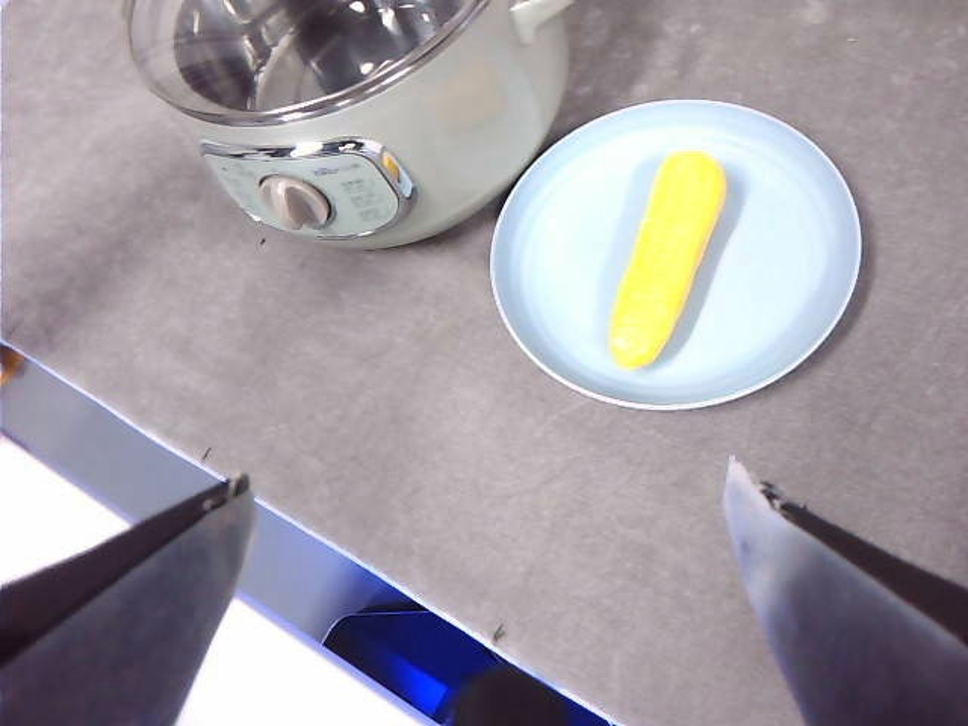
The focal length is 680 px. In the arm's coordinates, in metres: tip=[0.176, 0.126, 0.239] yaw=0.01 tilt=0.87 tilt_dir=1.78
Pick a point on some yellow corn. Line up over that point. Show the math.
Yellow corn: at (667, 254)
Where the gripper would land: (598, 624)
Gap right in the image: about 0.052 m
Gap up in the image: about 0.179 m
Image right, in the arm's axes = (cos(yaw), sin(yaw)) = (cos(0.01), sin(0.01)) = (1.000, 0.010)
Image up, in the arm's axes = (-sin(yaw), cos(yaw)) = (-0.010, 1.000)
Move = gap right * image right + gap up * image up = 0.052 * (1.000, 0.010) + 0.179 * (-0.010, 1.000) = (0.050, 0.180) m
Goal = tip + move = (0.176, 0.126) + (0.050, 0.180) = (0.226, 0.306) m
Length of the move = sqrt(0.050^2 + 0.180^2) = 0.187 m
Lined up already (within 0.02 m)? 0.187 >= 0.02, so no
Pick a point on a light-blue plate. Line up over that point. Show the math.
Light-blue plate: at (543, 257)
Where the gripper would land: (598, 624)
Gap right in the image: about -0.019 m
Gap up in the image: about 0.211 m
Image right, in the arm's axes = (cos(yaw), sin(yaw)) = (cos(0.01), sin(0.01)) = (1.000, 0.010)
Image up, in the arm's axes = (-sin(yaw), cos(yaw)) = (-0.010, 1.000)
Move = gap right * image right + gap up * image up = -0.019 * (1.000, 0.010) + 0.211 * (-0.010, 1.000) = (-0.021, 0.211) m
Goal = tip + move = (0.176, 0.126) + (-0.021, 0.211) = (0.155, 0.337) m
Length of the move = sqrt((-0.021)^2 + 0.211^2) = 0.212 m
Lined up already (within 0.02 m)? 0.212 >= 0.02, so no
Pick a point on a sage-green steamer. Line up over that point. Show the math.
Sage-green steamer: at (456, 106)
Where the gripper would land: (598, 624)
Gap right in the image: about -0.051 m
Gap up in the image: about 0.247 m
Image right, in the arm's axes = (cos(yaw), sin(yaw)) = (cos(0.01), sin(0.01)) = (1.000, 0.010)
Image up, in the arm's axes = (-sin(yaw), cos(yaw)) = (-0.010, 1.000)
Move = gap right * image right + gap up * image up = -0.051 * (1.000, 0.010) + 0.247 * (-0.010, 1.000) = (-0.053, 0.246) m
Goal = tip + move = (0.176, 0.126) + (-0.053, 0.246) = (0.123, 0.372) m
Length of the move = sqrt((-0.053)^2 + 0.246^2) = 0.252 m
Lined up already (within 0.02 m)? 0.252 >= 0.02, so no
